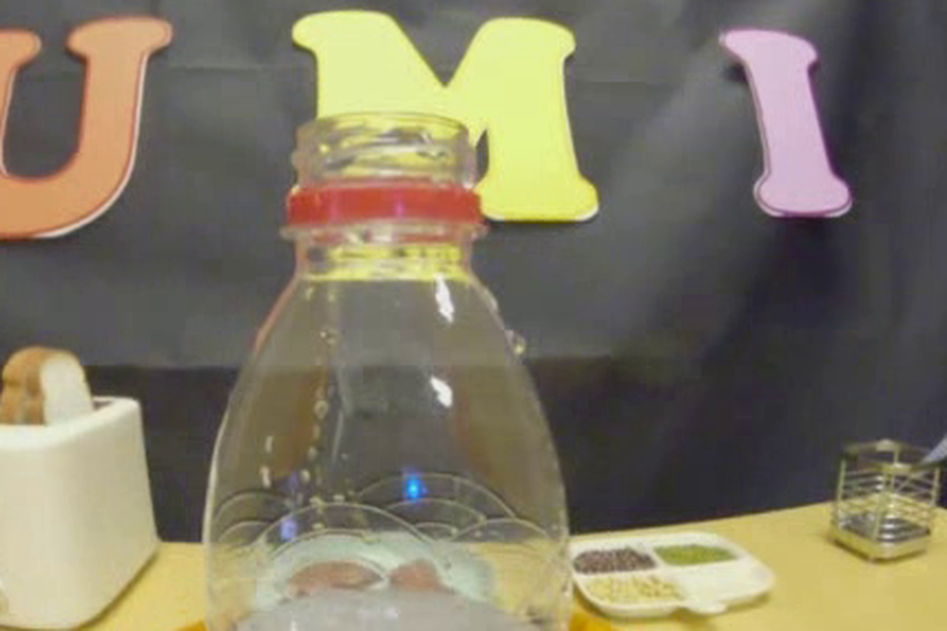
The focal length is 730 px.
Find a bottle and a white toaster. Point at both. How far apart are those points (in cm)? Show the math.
Bottle: at (388, 514), depth ≈ 9.5 cm
White toaster: at (34, 485), depth ≈ 41.4 cm
Difference across the image ≈ 23.4 cm
Depth difference = 41.4 - 9.5 = 31.9 cm
Total distance = √(difference across the image² + depth difference²) = √(23.4² + 31.9²) = 39.6 cm
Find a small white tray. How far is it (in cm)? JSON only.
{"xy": [682, 570], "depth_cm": 52.6}
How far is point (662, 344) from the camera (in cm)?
78.3
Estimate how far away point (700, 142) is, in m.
0.80
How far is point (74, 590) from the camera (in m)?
0.42
